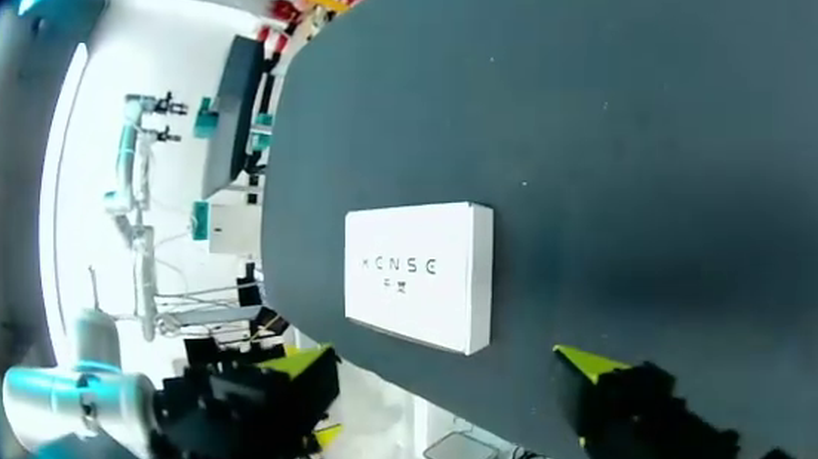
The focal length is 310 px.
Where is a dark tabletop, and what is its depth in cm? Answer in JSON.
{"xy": [640, 119], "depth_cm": 21.9}
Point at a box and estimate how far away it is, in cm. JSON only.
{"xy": [423, 273], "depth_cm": 32.5}
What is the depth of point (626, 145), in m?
0.230
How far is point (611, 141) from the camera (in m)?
0.238
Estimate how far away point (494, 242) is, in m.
0.315
